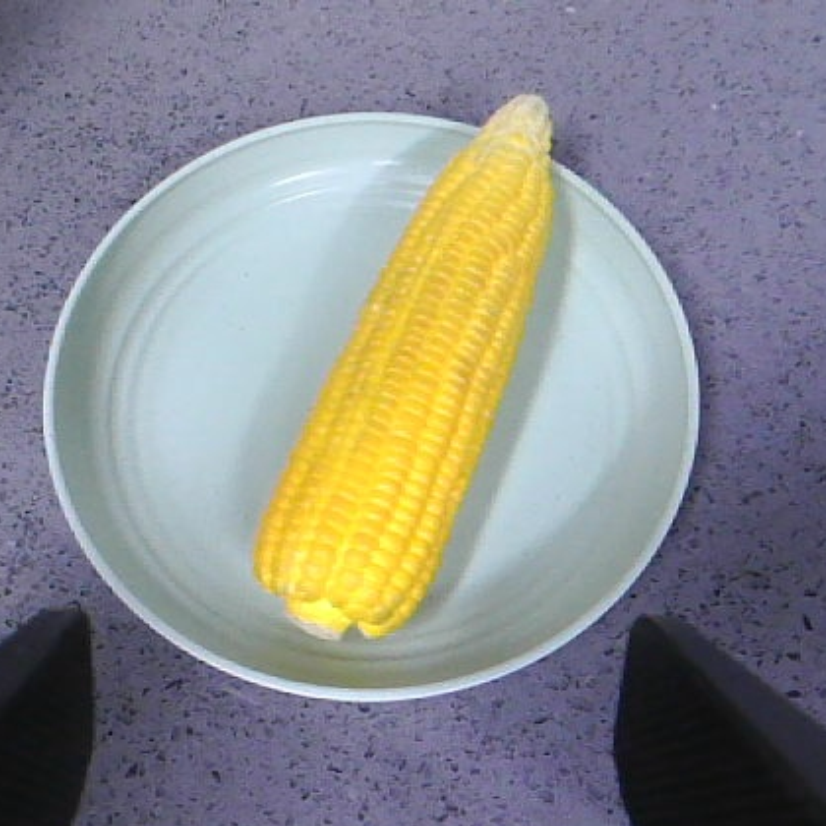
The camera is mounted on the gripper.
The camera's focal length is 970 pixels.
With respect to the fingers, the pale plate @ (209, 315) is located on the left.
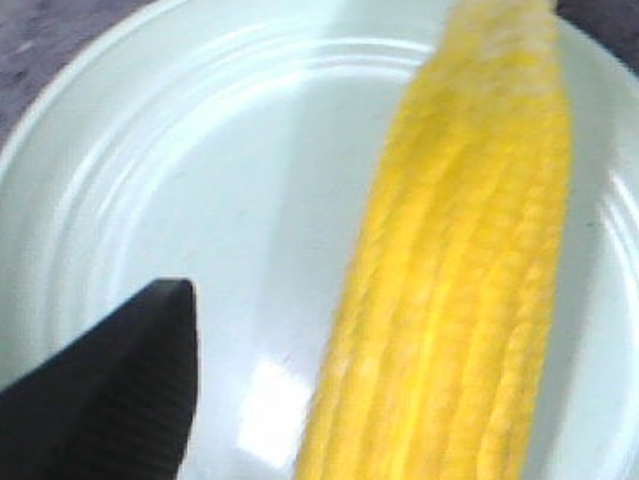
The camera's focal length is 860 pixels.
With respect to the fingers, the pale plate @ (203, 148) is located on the left.
